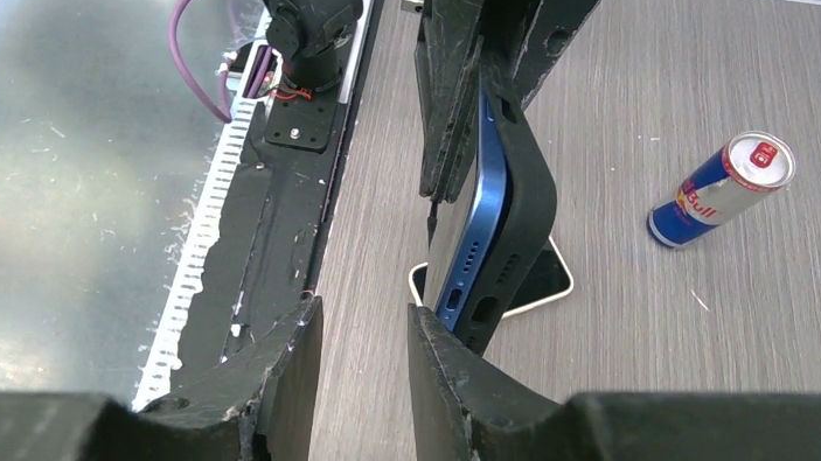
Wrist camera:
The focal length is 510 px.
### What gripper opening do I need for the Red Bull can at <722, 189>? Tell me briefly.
It measures about 2.1 inches.

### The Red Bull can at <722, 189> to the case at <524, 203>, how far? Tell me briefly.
That's roughly 15.0 inches.

